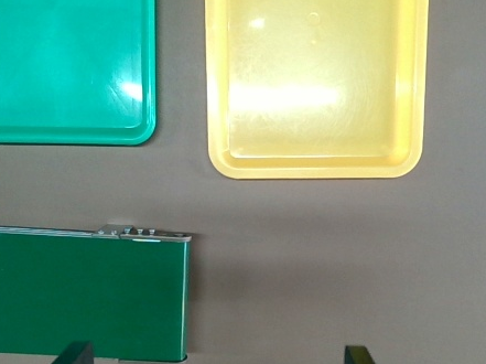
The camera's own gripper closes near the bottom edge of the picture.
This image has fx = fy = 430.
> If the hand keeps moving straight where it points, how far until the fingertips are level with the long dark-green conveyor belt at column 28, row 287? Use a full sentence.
Depth-wise, along the approach, the long dark-green conveyor belt at column 28, row 287 lies in front of the fingers by 33.4 centimeters.
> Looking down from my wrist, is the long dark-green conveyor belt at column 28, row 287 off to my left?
Yes.
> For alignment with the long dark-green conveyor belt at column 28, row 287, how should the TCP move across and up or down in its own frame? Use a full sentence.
The alignment correction needed for the long dark-green conveyor belt at column 28, row 287 in the gripper frame is 25.0 centimeters left and 8.3 centimeters down.
